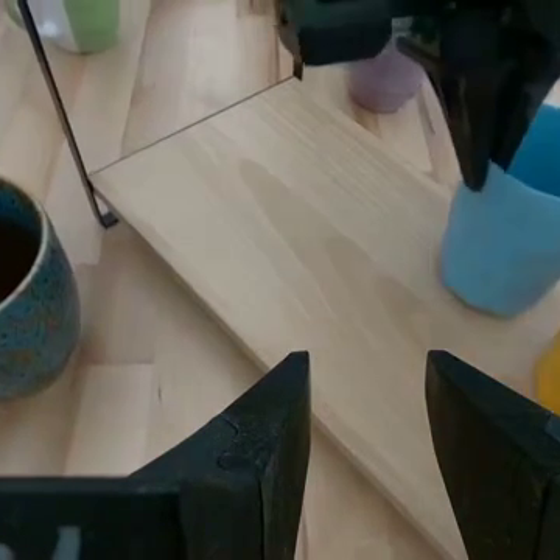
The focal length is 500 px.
From the camera's perspective, if the gripper moves sideways to knock the blue mug aside, is the gripper side closest to the blue mug its left or right?
Options: right | left
right
Measuring the gap starting at the gripper and ending at the blue mug, which direction would the ruler point, from the camera's view, right or left?
Options: right | left
right
